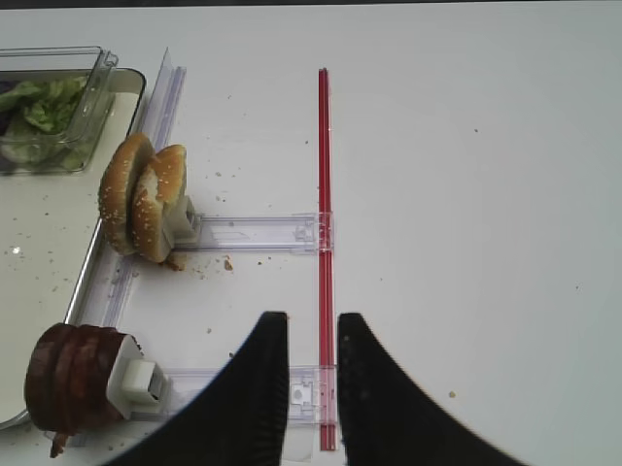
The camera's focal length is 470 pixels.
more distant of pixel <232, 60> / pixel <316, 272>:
pixel <232, 60>
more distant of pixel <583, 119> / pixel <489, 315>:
pixel <583, 119>
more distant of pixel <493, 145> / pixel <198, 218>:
pixel <493, 145>
